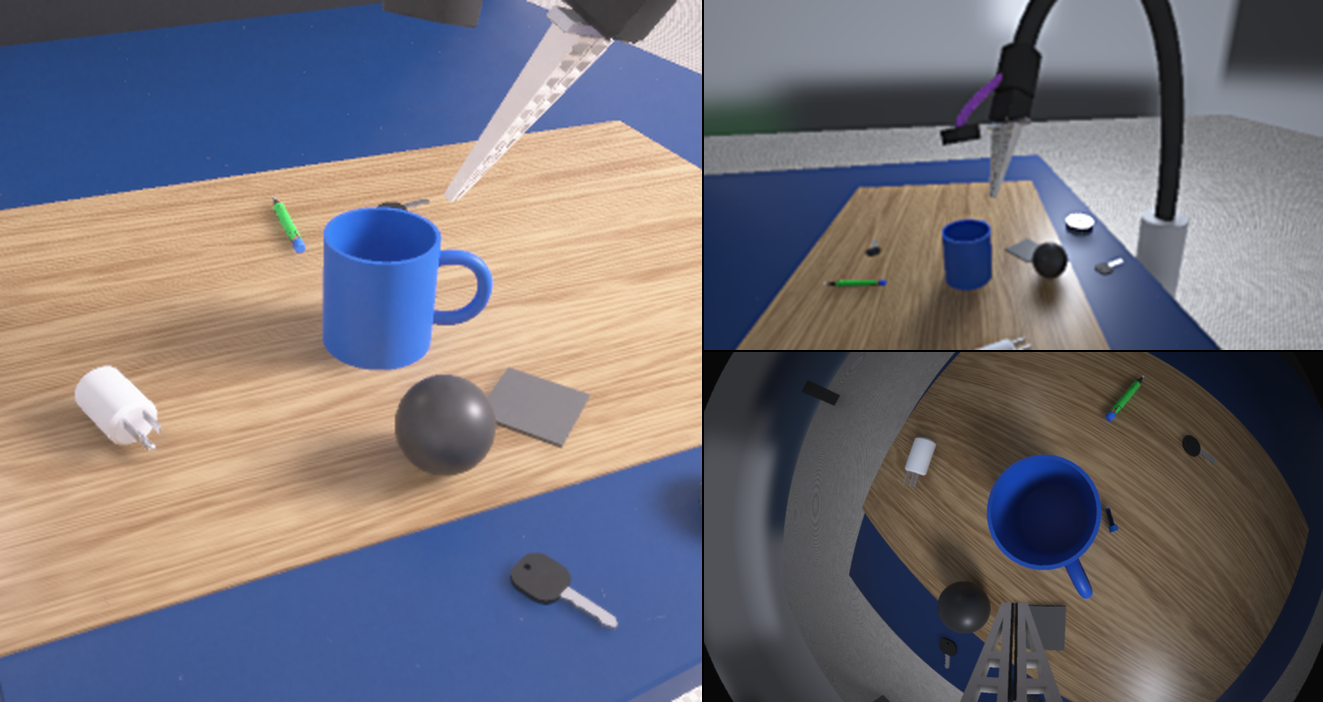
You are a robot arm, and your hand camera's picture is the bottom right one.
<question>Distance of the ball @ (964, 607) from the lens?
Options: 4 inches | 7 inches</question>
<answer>7 inches</answer>
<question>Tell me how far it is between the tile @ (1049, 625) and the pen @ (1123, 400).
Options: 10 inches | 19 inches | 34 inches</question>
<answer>10 inches</answer>
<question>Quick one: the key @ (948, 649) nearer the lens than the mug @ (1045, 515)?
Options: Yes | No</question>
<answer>No</answer>
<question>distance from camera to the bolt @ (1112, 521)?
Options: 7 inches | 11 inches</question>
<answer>7 inches</answer>
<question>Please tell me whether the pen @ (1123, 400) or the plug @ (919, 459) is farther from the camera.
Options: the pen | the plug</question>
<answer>the plug</answer>
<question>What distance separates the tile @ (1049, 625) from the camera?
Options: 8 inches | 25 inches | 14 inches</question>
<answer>8 inches</answer>
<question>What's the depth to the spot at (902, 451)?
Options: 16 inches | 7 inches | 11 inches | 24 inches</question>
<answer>11 inches</answer>
